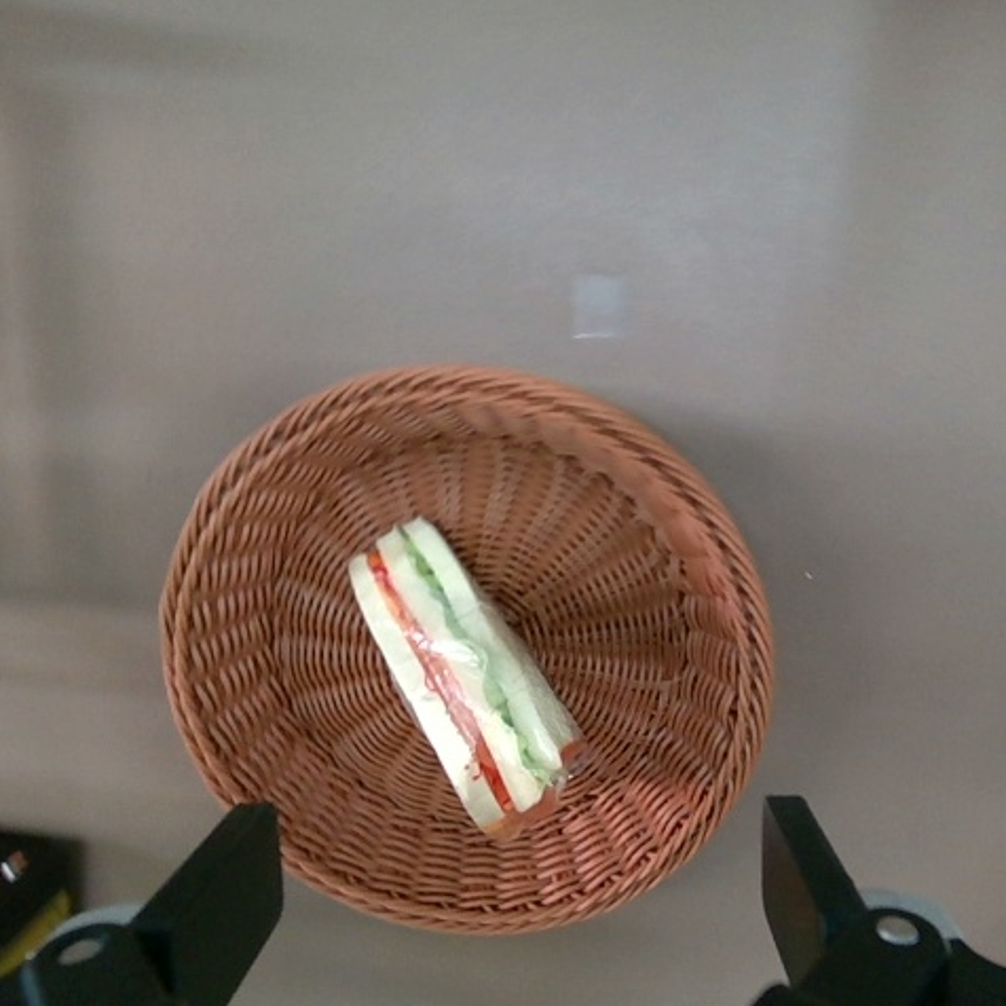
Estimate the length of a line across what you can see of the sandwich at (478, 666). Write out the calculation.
True size: about 5.4 cm
Edge pixels: (413, 709), (517, 641)
Size in pixels = sqrt((517 - 413)^2 + (709 - 641)^2) = 124 px
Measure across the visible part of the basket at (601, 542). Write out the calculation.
True size: about 29.6 cm
Edge pixels: (256, 433), (683, 861)
Size in pixels = sqrt((683 - 256)^2 + (861 - 433)^2) = 605 px
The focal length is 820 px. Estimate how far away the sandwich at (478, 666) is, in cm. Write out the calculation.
Distance = focal length * true size / size in pixels = 820 * 5.4 / 124 = 35.7 cm
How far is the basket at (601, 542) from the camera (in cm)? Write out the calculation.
Distance = focal length * true size / size in pixels = 820 * 29.6 / 605 = 40.1 cm
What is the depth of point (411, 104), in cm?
39.3
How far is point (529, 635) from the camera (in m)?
0.436
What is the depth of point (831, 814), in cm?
46.8
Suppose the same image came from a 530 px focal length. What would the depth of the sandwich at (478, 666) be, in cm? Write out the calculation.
Distance = focal length * true size / size in pixels = 530 * 5.4 / 124 = 23.1 cm
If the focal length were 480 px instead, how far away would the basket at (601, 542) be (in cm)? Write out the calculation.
Distance = focal length * true size / size in pixels = 480 * 29.6 / 605 = 23.5 cm
